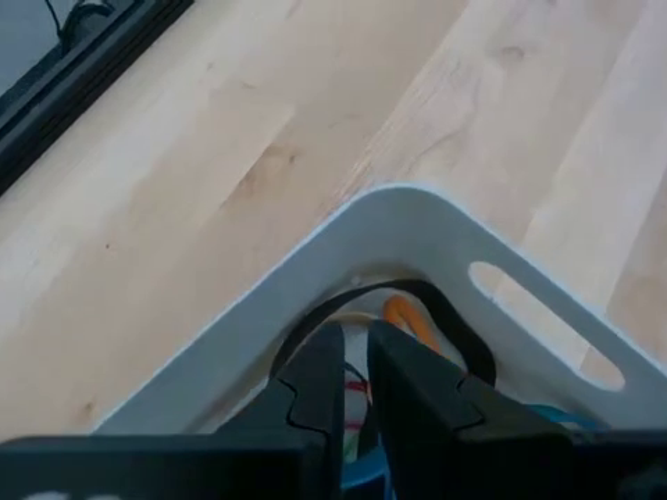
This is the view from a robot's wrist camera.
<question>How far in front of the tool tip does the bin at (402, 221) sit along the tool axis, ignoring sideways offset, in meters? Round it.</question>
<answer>0.06 m</answer>
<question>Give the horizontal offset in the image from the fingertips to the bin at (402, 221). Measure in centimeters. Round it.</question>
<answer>2 cm right</answer>
